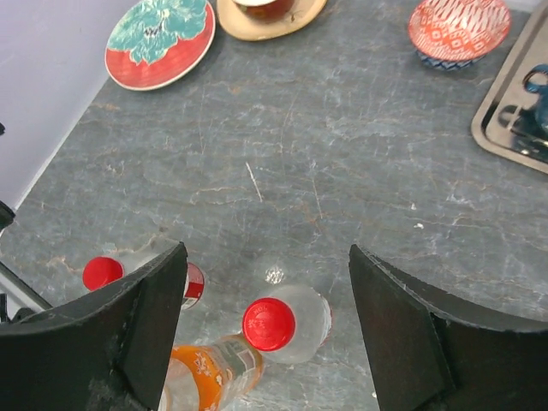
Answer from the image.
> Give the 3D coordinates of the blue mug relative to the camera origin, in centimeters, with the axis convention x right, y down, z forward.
(32.1, -14.0, 39.8)
